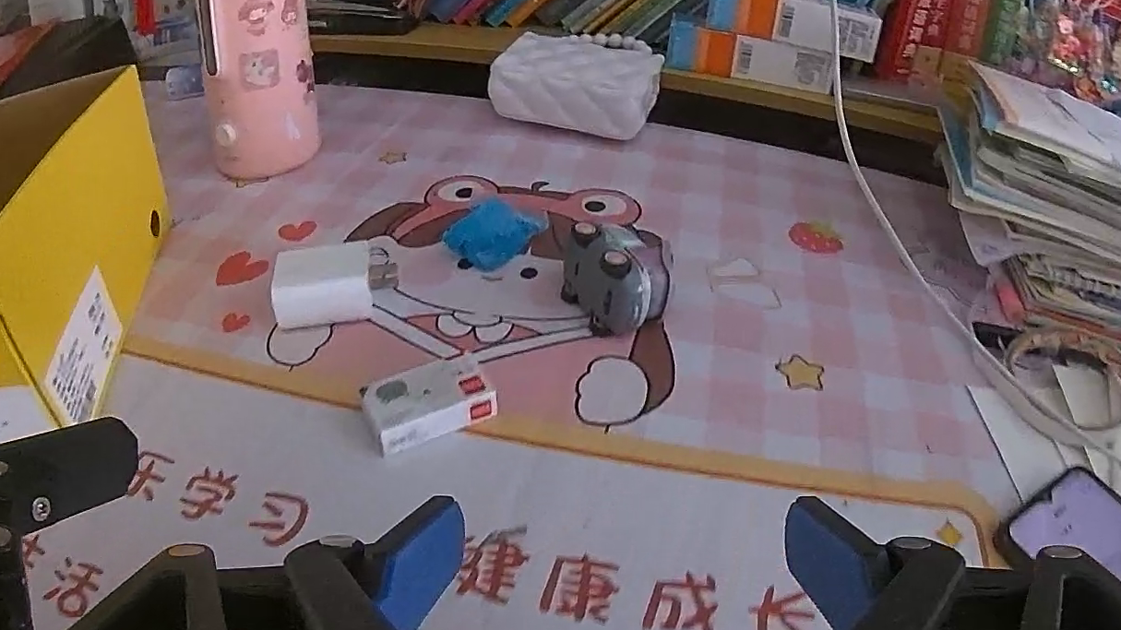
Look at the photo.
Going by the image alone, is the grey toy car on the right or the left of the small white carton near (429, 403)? Right.
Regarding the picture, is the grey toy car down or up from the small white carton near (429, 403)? Up.
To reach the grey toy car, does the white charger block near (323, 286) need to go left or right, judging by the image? Right.
